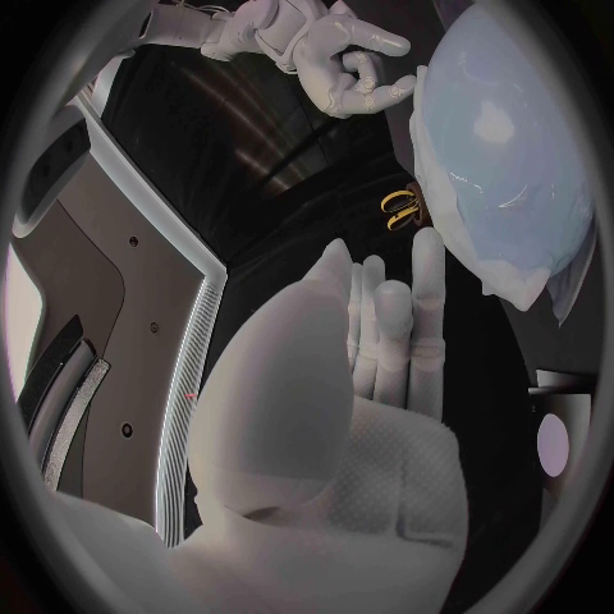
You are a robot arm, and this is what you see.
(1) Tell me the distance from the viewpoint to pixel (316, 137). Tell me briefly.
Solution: Close to 89.6 centimetres.
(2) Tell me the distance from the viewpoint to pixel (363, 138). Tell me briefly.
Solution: Close to 88.0 centimetres.
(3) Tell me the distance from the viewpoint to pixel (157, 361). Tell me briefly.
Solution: Close to 94.4 centimetres.
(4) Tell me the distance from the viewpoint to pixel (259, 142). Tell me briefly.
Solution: Close to 90.7 centimetres.
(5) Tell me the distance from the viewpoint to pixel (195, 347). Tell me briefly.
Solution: Close to 122.3 centimetres.
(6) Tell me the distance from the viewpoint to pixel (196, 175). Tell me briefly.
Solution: Close to 100.2 centimetres.
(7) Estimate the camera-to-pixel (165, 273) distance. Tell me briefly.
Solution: 107.3 centimetres, roughly.
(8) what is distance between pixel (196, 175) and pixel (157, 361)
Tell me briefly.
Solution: About 113.5 centimetres.
